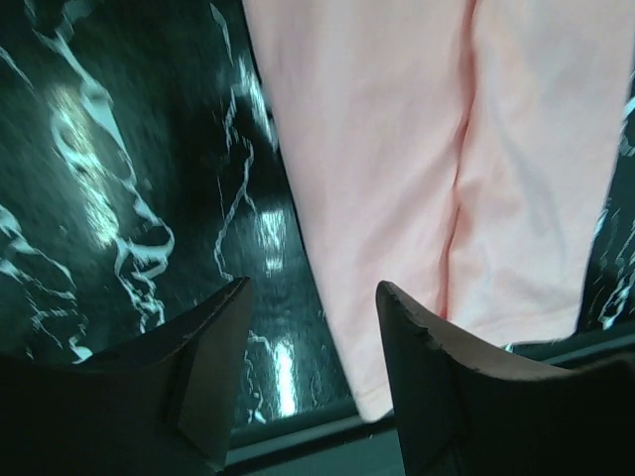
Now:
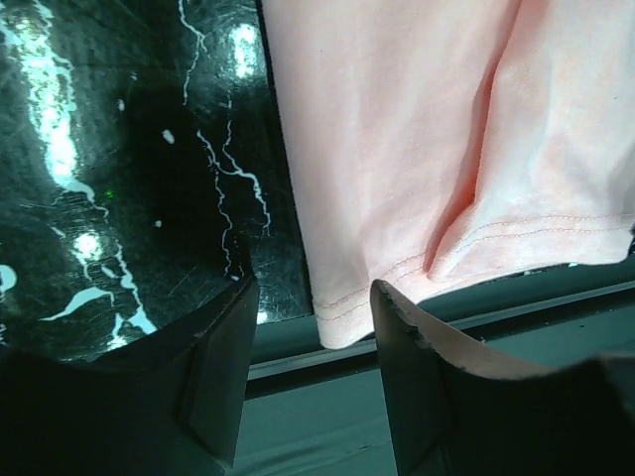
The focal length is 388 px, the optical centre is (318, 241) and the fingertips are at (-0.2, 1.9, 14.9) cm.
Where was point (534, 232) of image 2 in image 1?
[498, 327]
